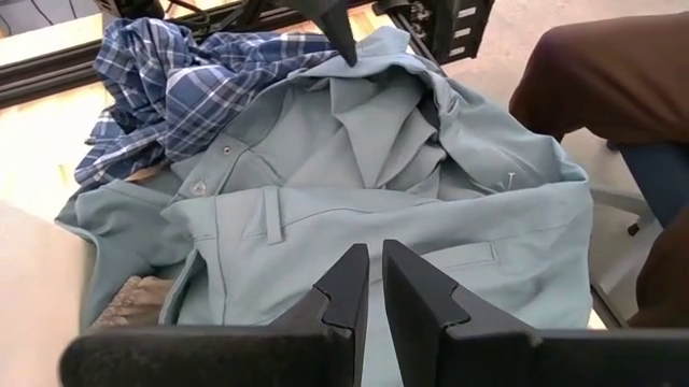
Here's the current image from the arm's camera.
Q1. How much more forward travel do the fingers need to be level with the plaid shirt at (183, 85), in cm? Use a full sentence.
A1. Measured along the approach axis, the fingertips are short of the plaid shirt at (183, 85) by 22.2cm.

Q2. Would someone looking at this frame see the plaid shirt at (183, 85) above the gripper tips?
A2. Yes.

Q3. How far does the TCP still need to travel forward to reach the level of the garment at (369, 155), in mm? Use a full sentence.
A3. To be level with the garment at (369, 155), the gripper must still advance 201mm.

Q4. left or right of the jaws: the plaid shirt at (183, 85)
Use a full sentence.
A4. The plaid shirt at (183, 85) is positioned to the gripper's left.

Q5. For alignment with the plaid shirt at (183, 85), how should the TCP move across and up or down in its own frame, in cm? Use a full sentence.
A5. Aligning the claw with the plaid shirt at (183, 85) in the gripper frame takes 15.5cm to the left and 4.4cm up.

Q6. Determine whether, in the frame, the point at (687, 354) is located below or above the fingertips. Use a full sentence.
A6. In the frame, the point at (687, 354) is below the fingertips.

